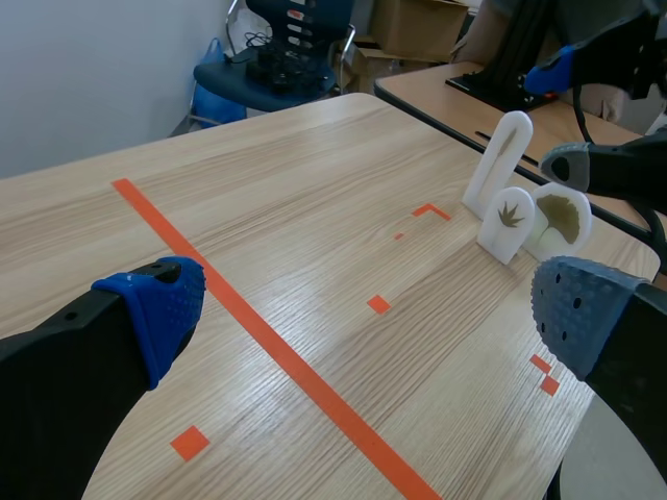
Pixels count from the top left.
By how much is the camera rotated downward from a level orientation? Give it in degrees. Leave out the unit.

42

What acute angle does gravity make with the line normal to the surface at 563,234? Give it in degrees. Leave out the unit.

87

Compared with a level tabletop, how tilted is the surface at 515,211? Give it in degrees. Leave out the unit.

85

